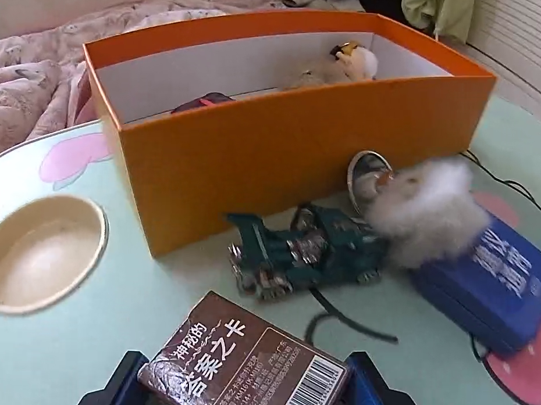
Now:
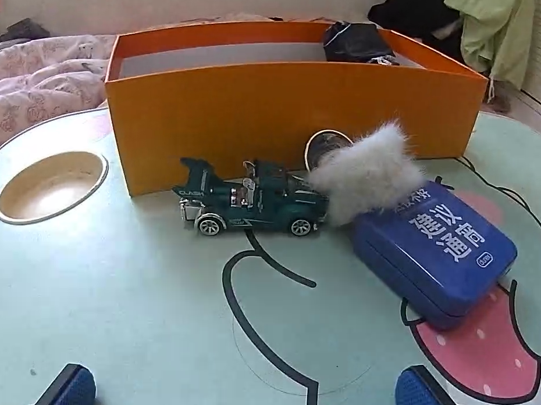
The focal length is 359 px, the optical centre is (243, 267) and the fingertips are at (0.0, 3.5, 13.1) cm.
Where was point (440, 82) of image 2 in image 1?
[461, 87]
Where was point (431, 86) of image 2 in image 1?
[454, 92]
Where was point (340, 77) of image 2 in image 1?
[374, 96]
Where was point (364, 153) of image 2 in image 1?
[442, 206]
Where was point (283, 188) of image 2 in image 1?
[351, 240]
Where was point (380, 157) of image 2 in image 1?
[457, 208]
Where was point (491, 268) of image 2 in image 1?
out of view
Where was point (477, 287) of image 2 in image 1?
[535, 316]
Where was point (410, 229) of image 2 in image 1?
[476, 268]
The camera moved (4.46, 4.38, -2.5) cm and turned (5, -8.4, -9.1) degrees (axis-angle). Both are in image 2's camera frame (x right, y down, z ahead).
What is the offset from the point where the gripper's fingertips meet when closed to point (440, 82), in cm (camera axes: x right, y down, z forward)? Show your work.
Same point in image 1: (461, 87)
Lens distortion: too large to triangulate
Depth by eye ~ 17.1 cm
Right of the camera ~ 11.8 cm
Down from the camera ~ -11.1 cm
From the fingertips = (right, down, depth) - fingertips = (11.8, -11.1, 17.1) - (0.0, 3.5, 13.1) = (11.8, -14.6, 4.0) cm
Would closing now pinch that exact spot? no
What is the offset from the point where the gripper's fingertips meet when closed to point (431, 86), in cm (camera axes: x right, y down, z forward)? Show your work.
Same point in image 1: (454, 92)
Lens distortion: too large to triangulate
Depth by eye ~ 17.3 cm
Right of the camera ~ 11.2 cm
Down from the camera ~ -10.8 cm
From the fingertips = (right, down, depth) - fingertips = (11.2, -10.8, 17.3) - (0.0, 3.5, 13.1) = (11.2, -14.3, 4.2) cm
Would closing now pinch that exact spot? no
